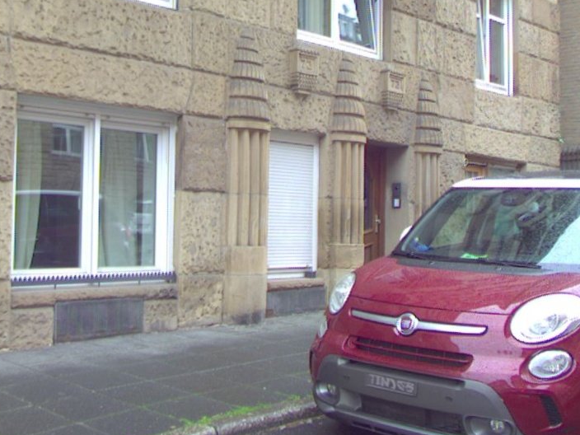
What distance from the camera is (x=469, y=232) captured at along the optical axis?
6.72 meters

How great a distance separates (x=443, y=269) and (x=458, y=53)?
27.6 feet

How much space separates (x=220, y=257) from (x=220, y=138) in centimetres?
123

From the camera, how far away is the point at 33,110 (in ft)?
23.9

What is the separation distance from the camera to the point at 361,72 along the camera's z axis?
10836 millimetres

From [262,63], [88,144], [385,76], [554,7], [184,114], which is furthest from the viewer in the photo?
[554,7]

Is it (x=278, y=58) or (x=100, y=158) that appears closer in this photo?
(x=100, y=158)

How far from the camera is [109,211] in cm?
858

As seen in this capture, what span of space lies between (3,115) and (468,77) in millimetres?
8110

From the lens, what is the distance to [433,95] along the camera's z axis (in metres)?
12.0

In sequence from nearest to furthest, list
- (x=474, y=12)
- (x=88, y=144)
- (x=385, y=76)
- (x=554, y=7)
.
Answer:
1. (x=88, y=144)
2. (x=385, y=76)
3. (x=474, y=12)
4. (x=554, y=7)

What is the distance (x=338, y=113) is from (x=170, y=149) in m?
2.70

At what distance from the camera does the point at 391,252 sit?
556cm

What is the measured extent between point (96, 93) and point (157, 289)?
1.99 meters

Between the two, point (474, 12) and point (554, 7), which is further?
point (554, 7)

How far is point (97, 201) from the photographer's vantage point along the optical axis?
7.75 meters

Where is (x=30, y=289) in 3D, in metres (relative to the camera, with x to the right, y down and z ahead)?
(-2.32, 0.62, 7.05)

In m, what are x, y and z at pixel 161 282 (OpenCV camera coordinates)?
(-1.32, 0.64, 8.27)

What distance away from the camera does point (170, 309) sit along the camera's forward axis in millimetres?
8296

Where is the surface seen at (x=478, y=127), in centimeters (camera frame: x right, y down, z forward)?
(282, -135, 1322)

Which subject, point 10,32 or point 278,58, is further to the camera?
point 278,58

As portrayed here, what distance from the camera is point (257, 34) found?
364 inches

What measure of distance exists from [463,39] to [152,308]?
7050 mm
